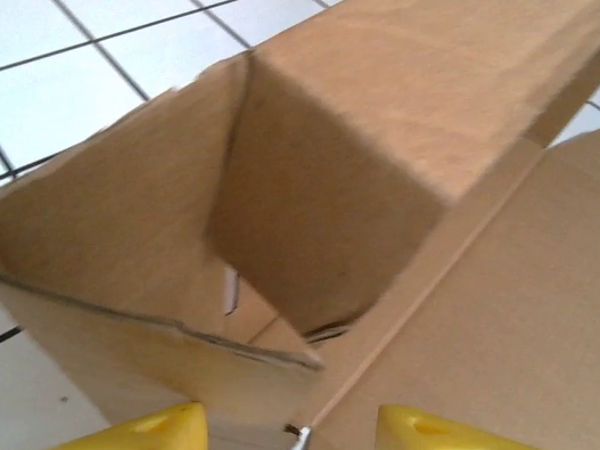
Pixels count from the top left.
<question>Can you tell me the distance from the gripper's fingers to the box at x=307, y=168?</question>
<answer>The gap is 5.3 centimetres.</answer>
